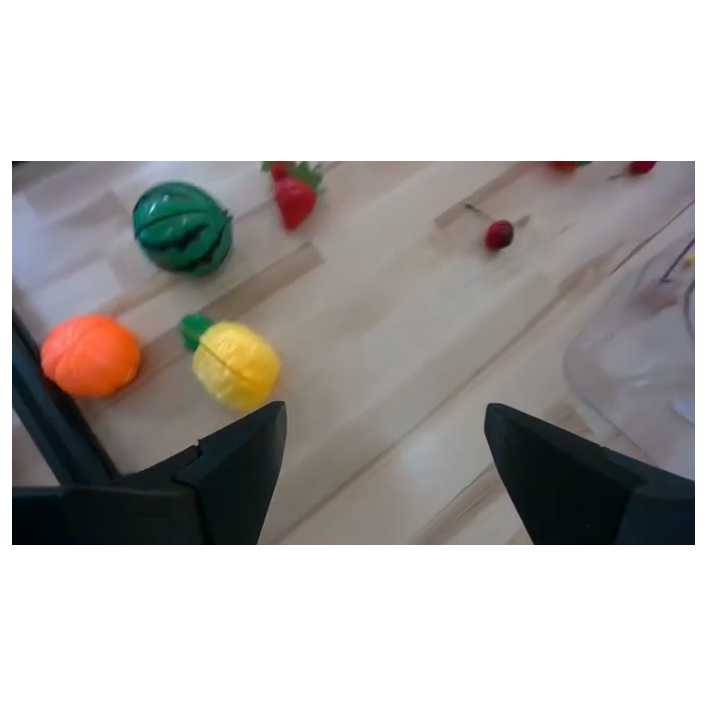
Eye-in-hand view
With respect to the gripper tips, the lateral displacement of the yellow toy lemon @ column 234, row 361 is 8.5 centimetres left.
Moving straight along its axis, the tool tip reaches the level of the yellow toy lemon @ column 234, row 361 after 10.0 centimetres.
